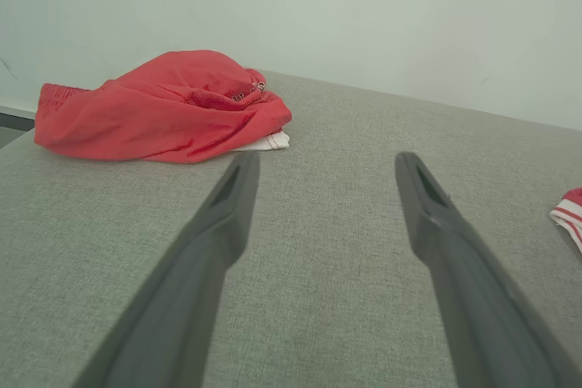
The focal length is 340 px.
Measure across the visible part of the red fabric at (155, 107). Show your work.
Actual size ≈ 23.2 cm
Endpoints: (36, 113), (282, 102)
Size in pixels = √((282 − 36)² + (113 − 102)²) = 246 px
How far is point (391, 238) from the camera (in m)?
0.246
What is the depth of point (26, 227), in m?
0.223
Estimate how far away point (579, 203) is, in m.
0.273
